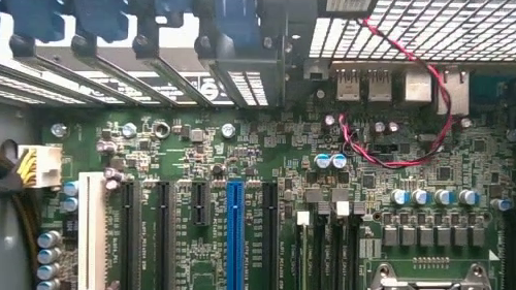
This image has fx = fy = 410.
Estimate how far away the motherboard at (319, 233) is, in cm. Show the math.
Real span ≈ 27.4 cm
Edge pixels: (41, 250), (505, 222)
Span in pixels = sqrt((505 - 41)^2 + (250 - 222)^2) = 465 px
Depth = focal length * real span / span in pixels = 410 * 27.4 / 465 = 24.2 cm
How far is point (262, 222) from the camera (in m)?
0.24
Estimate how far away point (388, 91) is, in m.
0.23
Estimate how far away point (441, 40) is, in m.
0.17
